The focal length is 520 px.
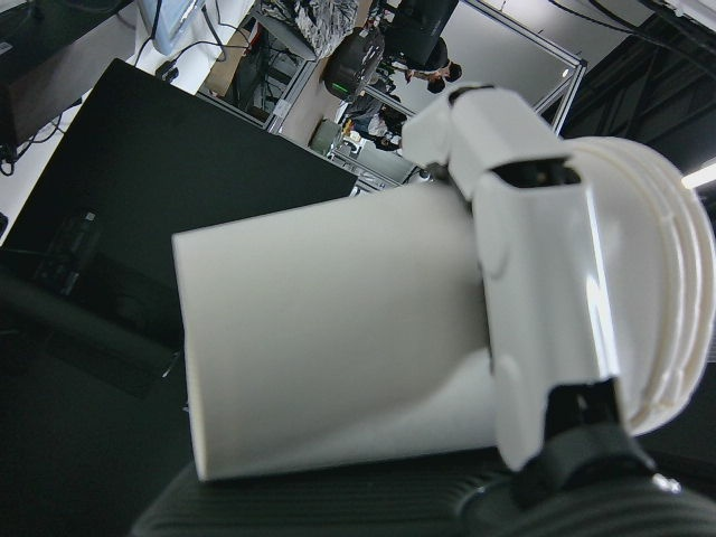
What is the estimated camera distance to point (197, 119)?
590 mm

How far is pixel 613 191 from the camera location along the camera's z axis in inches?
4.65

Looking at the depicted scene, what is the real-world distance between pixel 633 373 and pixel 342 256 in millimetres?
70

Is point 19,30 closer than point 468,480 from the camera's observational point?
No

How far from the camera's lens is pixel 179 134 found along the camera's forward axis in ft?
1.923

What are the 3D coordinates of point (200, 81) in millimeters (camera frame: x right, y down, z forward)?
(-345, -415, 1126)

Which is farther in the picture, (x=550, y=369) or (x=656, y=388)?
(x=656, y=388)

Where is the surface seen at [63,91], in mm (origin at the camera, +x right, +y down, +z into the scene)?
(-333, -203, 580)

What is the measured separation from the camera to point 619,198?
0.117m

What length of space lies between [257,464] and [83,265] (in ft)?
1.759

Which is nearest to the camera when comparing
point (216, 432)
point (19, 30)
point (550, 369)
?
point (550, 369)

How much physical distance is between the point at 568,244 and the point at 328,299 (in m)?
0.048

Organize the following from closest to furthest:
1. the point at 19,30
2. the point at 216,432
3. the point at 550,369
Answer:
the point at 550,369
the point at 216,432
the point at 19,30

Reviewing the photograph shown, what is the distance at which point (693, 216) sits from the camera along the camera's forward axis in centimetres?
11.8

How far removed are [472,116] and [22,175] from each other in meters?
0.761

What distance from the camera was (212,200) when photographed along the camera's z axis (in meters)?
0.581

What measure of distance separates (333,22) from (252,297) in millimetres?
1808

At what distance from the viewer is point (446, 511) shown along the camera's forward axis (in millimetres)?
99

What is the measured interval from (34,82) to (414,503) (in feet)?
1.947

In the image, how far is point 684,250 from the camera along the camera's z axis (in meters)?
0.115

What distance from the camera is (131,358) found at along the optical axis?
0.494 meters

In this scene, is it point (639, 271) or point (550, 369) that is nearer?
point (550, 369)

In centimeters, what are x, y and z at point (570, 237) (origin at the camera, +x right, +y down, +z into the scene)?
(3.6, -0.6, 9.0)
